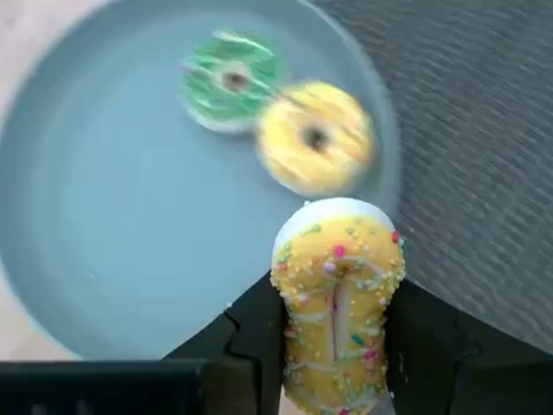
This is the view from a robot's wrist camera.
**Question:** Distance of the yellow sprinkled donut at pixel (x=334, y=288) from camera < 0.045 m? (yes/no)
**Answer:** No.

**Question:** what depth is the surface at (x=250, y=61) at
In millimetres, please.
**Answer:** Seen from the camera, the surface at (x=250, y=61) lies at a depth of 193 mm.

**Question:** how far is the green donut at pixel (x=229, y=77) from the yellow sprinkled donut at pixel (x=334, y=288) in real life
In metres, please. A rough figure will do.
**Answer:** The 3D distance between the yellow sprinkled donut at pixel (x=334, y=288) and the green donut at pixel (x=229, y=77) comes to 0.14 m.

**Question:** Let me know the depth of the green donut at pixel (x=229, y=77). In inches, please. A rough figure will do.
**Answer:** The range from the camera to the green donut at pixel (x=229, y=77) is 8 in.

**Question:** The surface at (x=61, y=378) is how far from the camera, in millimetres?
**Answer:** The estimated depth of the surface at (x=61, y=378) from the camera is 35 mm.

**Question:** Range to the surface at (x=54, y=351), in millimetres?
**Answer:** The surface at (x=54, y=351) sits 192 mm from the camera.

